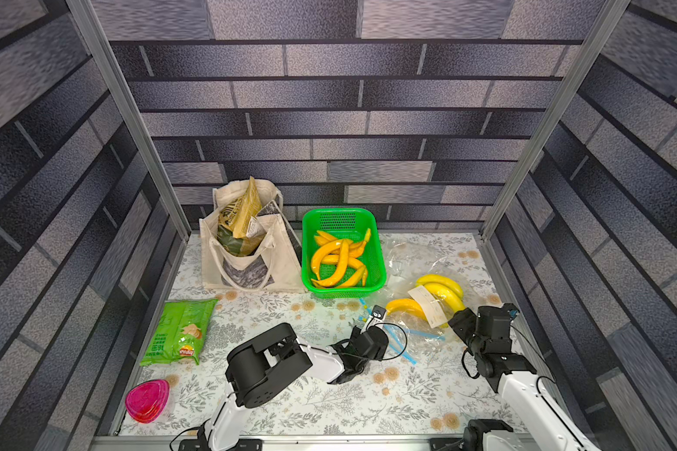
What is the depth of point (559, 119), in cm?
89.6
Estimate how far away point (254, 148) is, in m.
1.007
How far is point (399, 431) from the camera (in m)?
0.795
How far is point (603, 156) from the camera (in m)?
0.752
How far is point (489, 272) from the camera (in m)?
1.122
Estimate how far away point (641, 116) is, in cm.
66.2
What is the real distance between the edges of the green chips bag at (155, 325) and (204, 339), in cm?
14.7
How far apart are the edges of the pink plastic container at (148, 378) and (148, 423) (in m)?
0.099
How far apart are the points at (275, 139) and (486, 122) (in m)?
0.641
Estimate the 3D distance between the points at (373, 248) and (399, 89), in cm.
48.1
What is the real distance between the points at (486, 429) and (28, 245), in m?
0.973
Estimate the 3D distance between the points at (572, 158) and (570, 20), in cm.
32.3
